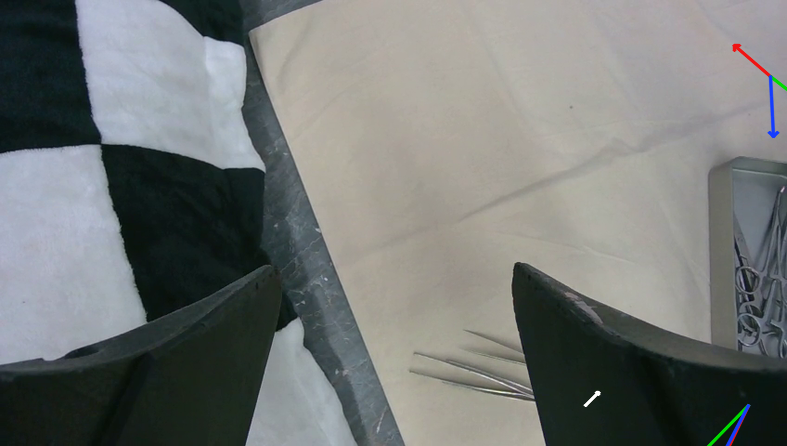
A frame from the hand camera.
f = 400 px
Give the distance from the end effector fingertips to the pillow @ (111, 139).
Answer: ~22.6 centimeters
